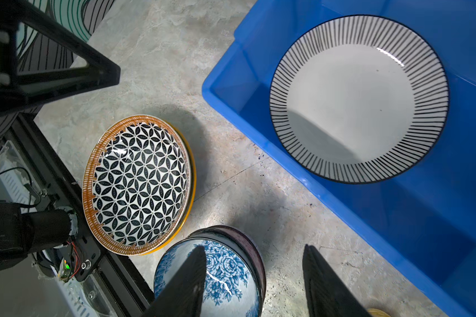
Input: Which half of the picture would contain the part of the blue bin located at (x=434, y=218), right or left, after a flip that keeps the top and bottom edges where they are?
Output: Left
Input: If only the left half of the picture were kept, would the part of the blue bin located at (x=434, y=218) be cropped out?
Output: Yes
